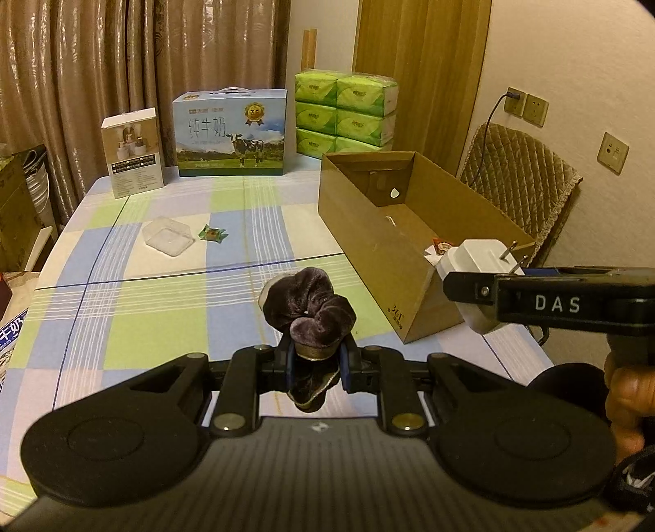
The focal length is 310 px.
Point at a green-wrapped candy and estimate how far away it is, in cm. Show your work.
Position in the image: (212, 234)
Edges: (200, 231), (226, 237)
Apparent span = √((226 - 200)² + (237 - 231)²) = 27 px
Actual span ≈ 4.9 cm
Depth = focal length × actual span / apparent span = 310 × 4.9 / 27 = 56.3 cm
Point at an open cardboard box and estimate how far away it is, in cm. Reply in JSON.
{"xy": [380, 245], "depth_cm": 39.5}
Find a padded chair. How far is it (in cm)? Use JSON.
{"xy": [520, 180], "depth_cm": 76.7}
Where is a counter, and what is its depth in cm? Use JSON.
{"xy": [163, 294], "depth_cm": 41.7}
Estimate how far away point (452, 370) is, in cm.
8.5
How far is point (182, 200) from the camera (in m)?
0.627
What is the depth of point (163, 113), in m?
1.295
